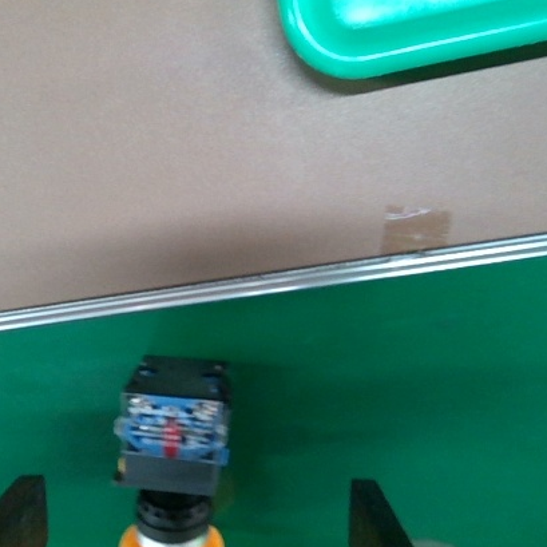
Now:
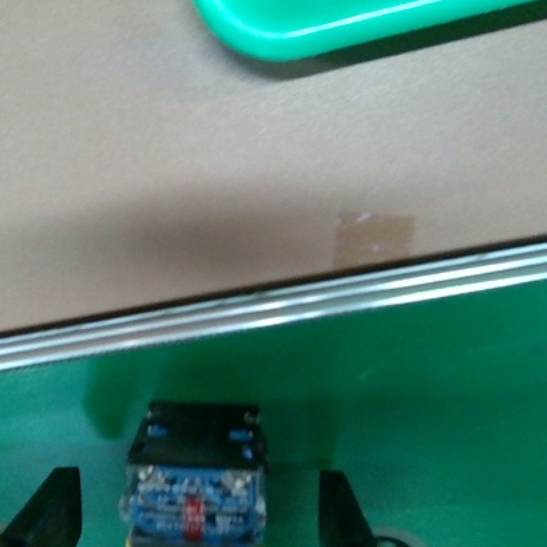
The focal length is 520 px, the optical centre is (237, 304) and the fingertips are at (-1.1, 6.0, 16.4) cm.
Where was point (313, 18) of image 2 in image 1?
[380, 45]
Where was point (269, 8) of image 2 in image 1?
[343, 36]
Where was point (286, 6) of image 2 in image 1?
[357, 34]
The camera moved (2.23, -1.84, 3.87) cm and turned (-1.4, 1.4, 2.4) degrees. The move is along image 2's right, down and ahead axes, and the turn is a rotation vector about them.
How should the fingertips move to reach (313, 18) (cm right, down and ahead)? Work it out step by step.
In image 1: (380, 45)
Lens distortion: small
Without the rotation = (380, 45) rotated by (1.4, -1.4, -2.4) degrees = (357, 25)
Disparity in x = 357 - 313 = 44 px
Pixels from centre = 357 - 237 = 120 px
Depth = (focal length · move right - pixels from centre · move ahead) / disparity = (520 · 2.23 - 120 · 3.87) / 44 = (1159.6 - 464.4) / 44 = 695.2 / 44 = 15.8 cm
Right of the camera = (x - centre x) · depth / focal length = (313 - 237) · 15.8 / 520 = 2.3 cm
Down from the camera = (y - centre y) · depth / focal length = (18 - 304) · 15.8 / 520 = -8.7 cm
From the fingertips = (right, down, depth) - fingertips = (2.3, -8.7, 15.8) - (-1.1, 6.0, 16.4) = (3.4, -14.7, -0.6) cm
Between the fingers? no
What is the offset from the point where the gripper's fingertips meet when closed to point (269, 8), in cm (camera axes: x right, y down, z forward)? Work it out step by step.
In image 1: (343, 36)
Lens distortion: small
Without the rotation = (343, 36) rotated by (1.4, -1.4, -2.4) degrees = (319, 17)
Disparity in x = 319 - 269 = 50 px
Pixels from centre = 319 - 237 = 82 px
Depth = (focal length · move right - pixels from centre · move ahead) / disparity = (520 · 2.23 - 82 · 3.87) / 50 = (1159.6 - 317.34) / 50 = 842.26 / 50 = 16.8 cm
Right of the camera = (x - centre x) · depth / focal length = (269 - 237) · 16.8 / 520 = 1.0 cm
Down from the camera = (y - centre y) · depth / focal length = (8 - 304) · 16.8 / 520 = -9.6 cm
From the fingertips = (right, down, depth) - fingertips = (1.0, -9.6, 16.8) - (-1.1, 6.0, 16.4) = (2.1, -15.6, 0.4) cm
Between the fingers? no
